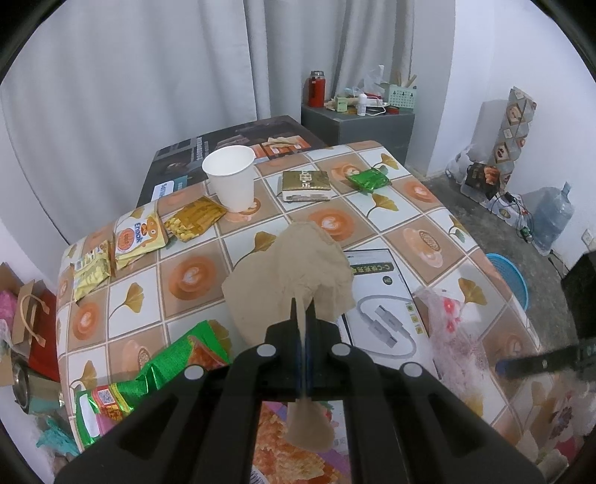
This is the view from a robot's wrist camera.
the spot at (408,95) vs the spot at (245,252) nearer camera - the spot at (245,252)
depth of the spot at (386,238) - 11.8 inches
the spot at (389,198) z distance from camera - 13.9 inches
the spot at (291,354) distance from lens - 3.2 inches
